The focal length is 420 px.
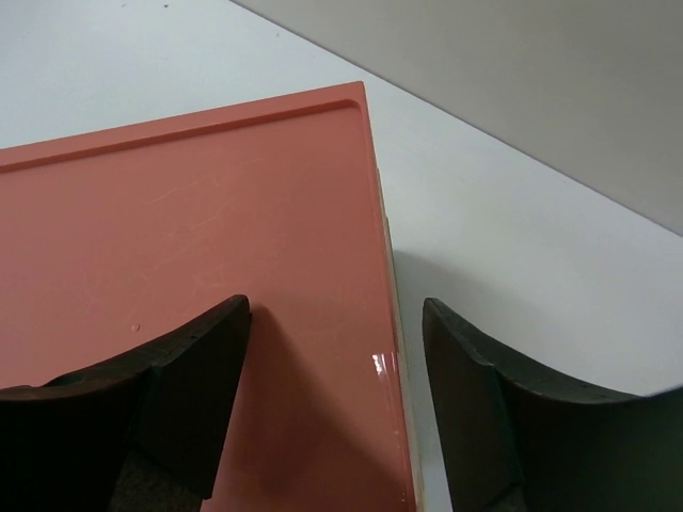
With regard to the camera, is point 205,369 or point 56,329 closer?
point 205,369

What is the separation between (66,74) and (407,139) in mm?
420

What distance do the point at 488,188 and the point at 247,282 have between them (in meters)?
0.285

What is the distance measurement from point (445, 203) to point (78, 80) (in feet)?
1.485

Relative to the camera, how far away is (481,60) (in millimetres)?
319

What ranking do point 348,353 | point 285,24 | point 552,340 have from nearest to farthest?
point 348,353 → point 552,340 → point 285,24

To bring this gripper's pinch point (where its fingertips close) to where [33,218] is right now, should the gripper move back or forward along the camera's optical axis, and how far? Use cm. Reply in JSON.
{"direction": "forward", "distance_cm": 2.0}

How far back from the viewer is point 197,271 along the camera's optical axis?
152 mm

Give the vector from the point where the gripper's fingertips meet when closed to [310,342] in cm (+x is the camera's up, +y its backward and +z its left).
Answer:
(-1.1, 1.1, 0.8)

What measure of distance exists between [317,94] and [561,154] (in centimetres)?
26.5

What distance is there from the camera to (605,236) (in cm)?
34.7

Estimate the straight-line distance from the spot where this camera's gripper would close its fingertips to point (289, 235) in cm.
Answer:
3.0

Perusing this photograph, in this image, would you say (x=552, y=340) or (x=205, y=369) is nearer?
(x=205, y=369)

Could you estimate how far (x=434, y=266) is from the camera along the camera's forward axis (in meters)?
0.361

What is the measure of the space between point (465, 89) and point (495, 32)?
2.72 inches

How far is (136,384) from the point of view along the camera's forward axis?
73mm

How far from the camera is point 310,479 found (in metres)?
0.125

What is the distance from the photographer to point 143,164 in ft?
0.550

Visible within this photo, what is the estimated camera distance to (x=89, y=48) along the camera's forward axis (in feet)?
1.653

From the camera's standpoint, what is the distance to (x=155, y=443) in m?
0.079

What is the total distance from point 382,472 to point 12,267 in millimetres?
161

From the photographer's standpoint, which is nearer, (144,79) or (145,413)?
(145,413)

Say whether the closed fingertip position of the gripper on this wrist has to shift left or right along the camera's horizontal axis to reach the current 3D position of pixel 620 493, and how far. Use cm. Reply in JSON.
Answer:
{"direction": "right", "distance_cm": 3.5}

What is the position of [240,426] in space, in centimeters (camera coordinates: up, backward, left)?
(-5.5, -13.3, 3.5)

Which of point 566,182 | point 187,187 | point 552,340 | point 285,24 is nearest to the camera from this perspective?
point 187,187

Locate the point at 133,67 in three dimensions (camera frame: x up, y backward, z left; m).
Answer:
(0.216, -0.483, 0.253)

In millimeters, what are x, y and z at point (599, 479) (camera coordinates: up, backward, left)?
(-26, -48, -29)
